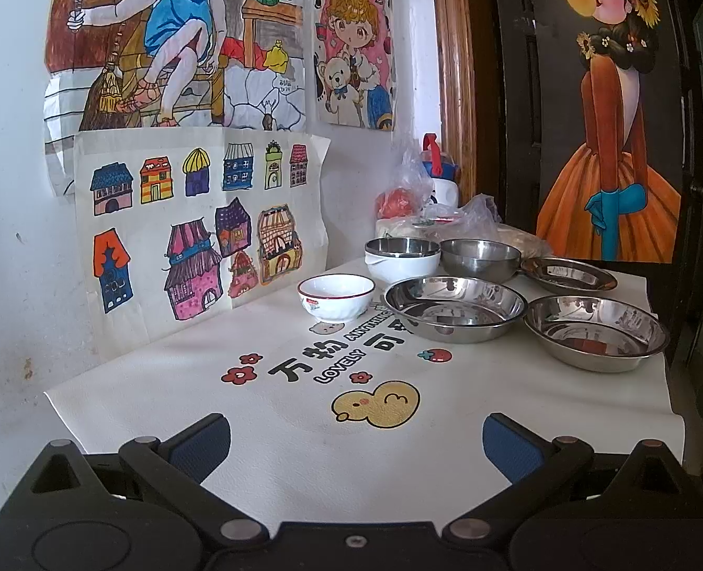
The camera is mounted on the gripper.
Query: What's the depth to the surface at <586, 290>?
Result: about 0.513 m
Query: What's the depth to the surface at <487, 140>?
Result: about 0.843 m
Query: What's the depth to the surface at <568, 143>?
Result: about 0.932 m
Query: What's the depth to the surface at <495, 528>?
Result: about 0.054 m
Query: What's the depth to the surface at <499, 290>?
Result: about 0.453 m
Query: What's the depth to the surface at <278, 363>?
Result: about 0.355 m
